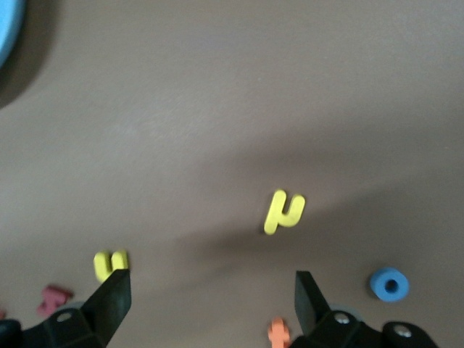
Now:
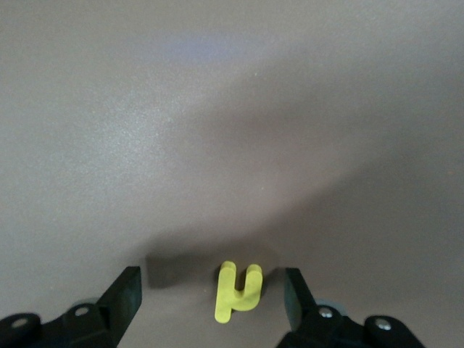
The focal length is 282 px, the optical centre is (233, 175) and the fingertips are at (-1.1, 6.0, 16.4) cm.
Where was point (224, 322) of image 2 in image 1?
[271, 234]
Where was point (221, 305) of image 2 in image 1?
[270, 219]
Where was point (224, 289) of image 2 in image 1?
[275, 207]
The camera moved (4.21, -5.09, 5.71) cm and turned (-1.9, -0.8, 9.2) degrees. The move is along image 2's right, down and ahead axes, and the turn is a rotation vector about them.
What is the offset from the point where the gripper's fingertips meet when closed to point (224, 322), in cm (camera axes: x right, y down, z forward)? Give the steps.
Match in image 1: (271, 234)
Lens distortion: small
With the camera's turn undone = (271, 234) rotated by (1.9, 0.8, -9.2) degrees = (283, 217)
Parallax in y = 217 - 322 = -105 px
Pixels from centre = 217 - 175 = 42 px
Depth = (focal length × move down - pixels from centre × move ahead) / parallax = (282 × (-5.09) - 42 × 5.71) / (-105) = (-1435.38 - 239.82) / (-105) = -1675.2 / (-105) = 16.0 cm
Right of the camera ≈ -0.5 cm
Down from the camera ≈ 8.5 cm
From the fingertips = (right, down, depth) - fingertips = (-0.5, 8.5, 16.0) - (-1.1, 6.0, 16.4) = (0.6, 2.5, -0.4) cm
Between the fingers? no
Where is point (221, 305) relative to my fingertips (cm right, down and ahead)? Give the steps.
Match in image 1: (270, 219)
Lens distortion: small
With the camera's turn undone = (270, 219) rotated by (1.9, 0.8, -9.2) degrees = (280, 203)
Parallax in y = 203 - 305 = -102 px
Pixels from centre = 203 - 175 = 28 px
Depth = (focal length × move down - pixels from centre × move ahead) / parallax = (282 × (-5.09) - 28 × 5.71) / (-102) = (-1435.38 - 159.88) / (-102) = -1595.26 / (-102) = 15.6 cm
Right of the camera = (x - centre x) × depth / focal length = (221 - 233) × 15.6 / 282 = -0.7 cm
Down from the camera = (y - centre y) × depth / focal length = (305 - 175) × 15.6 / 282 = 7.2 cm
From the fingertips = (right, down, depth) - fingertips = (-0.7, 7.2, 15.6) - (-1.1, 6.0, 16.4) = (0.4, 1.2, -0.8) cm
Between the fingers? maybe
